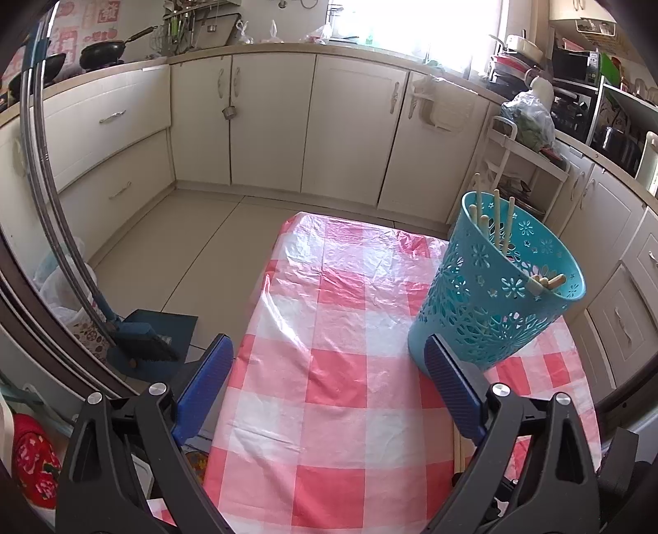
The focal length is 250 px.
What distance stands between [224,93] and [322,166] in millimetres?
567

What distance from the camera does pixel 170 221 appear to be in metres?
1.016

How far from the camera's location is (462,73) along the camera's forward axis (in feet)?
3.178

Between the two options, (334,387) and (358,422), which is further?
(334,387)

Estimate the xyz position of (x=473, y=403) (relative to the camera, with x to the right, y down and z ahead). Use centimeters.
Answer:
(4.9, 4.6, 6.5)

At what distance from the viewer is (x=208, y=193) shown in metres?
1.223

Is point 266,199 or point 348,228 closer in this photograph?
point 348,228

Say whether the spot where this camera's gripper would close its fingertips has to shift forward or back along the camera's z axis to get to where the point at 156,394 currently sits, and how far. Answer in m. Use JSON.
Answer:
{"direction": "back", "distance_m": 0.070}

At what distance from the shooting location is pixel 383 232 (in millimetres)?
389

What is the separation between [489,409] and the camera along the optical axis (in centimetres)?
6.1

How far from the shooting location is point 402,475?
149mm

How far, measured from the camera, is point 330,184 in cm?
112.5

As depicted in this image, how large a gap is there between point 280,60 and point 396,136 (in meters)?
0.578

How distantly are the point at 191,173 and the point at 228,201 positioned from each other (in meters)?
0.276

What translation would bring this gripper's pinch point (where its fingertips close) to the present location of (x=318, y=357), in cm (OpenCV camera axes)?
(-0.8, 5.0, 9.6)

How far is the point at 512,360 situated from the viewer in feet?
0.788

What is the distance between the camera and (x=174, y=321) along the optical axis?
66.4 centimetres

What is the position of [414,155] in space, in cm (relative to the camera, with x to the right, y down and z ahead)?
(37.2, -47.3, 96.1)

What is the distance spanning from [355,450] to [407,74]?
43.29 inches

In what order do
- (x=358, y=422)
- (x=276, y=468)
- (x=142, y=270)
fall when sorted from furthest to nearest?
1. (x=142, y=270)
2. (x=358, y=422)
3. (x=276, y=468)

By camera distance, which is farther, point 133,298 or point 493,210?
point 133,298

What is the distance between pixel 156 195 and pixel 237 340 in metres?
0.936

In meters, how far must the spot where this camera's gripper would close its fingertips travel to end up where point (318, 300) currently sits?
0.146

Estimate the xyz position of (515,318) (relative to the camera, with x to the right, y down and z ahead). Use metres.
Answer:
(0.122, 0.034, 0.129)

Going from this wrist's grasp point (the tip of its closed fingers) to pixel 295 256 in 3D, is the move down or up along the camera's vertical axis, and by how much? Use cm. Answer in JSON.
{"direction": "up", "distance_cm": 4.7}

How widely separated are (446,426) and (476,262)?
15.9 centimetres

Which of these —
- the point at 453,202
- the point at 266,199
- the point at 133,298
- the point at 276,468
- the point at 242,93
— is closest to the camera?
the point at 276,468
